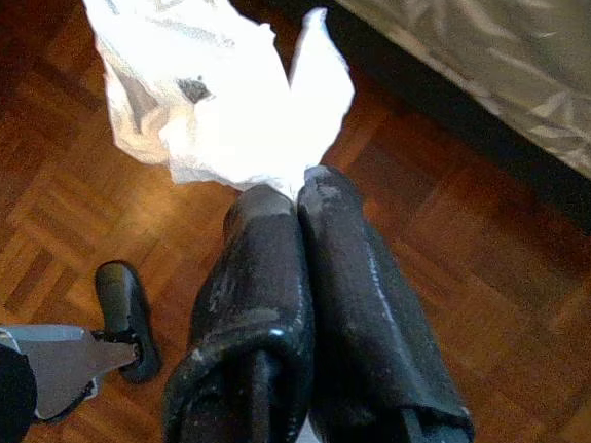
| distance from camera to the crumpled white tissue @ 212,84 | 0.099 metres |
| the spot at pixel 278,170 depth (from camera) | 0.089 metres |
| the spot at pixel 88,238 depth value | 0.656 metres |
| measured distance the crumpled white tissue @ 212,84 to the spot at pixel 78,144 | 0.648 metres |
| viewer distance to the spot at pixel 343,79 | 0.111 metres |
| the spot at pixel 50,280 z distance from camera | 0.663 metres |
